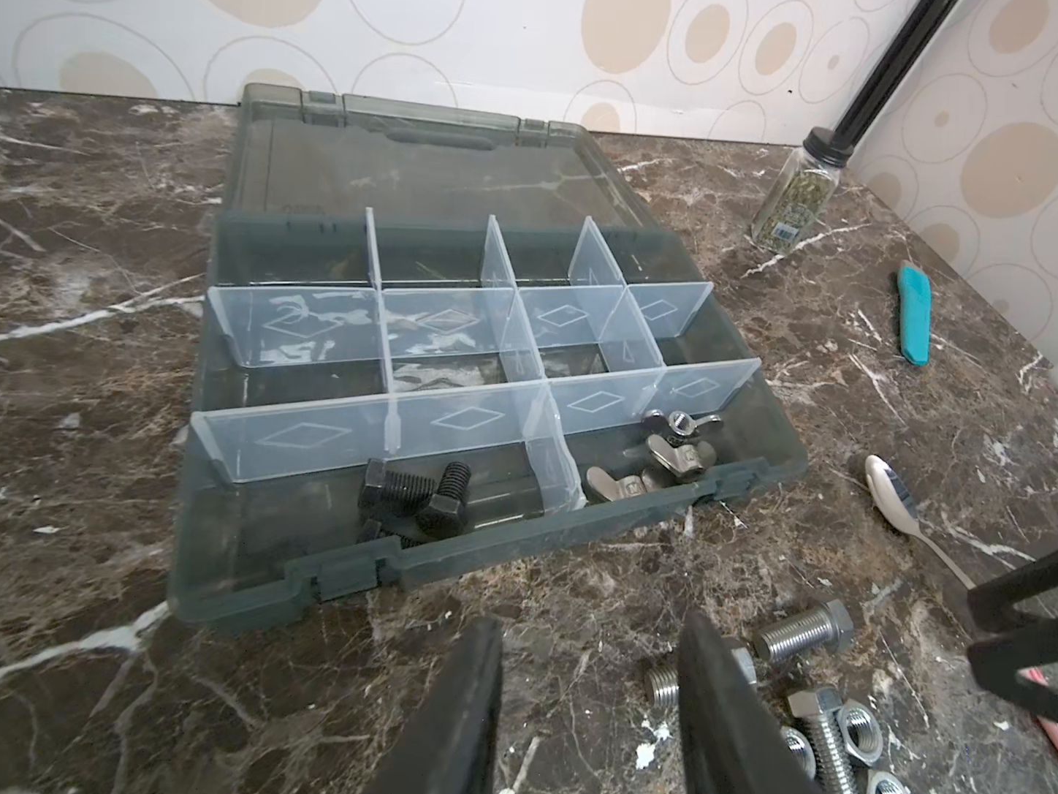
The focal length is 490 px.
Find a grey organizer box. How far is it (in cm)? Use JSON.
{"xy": [478, 346], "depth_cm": 30.9}
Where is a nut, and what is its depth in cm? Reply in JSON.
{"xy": [863, 736], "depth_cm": 24.5}
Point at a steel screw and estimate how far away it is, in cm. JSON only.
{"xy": [823, 624], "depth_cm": 26.0}
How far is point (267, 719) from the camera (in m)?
0.189
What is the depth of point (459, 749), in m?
0.066
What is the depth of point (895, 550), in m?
0.328
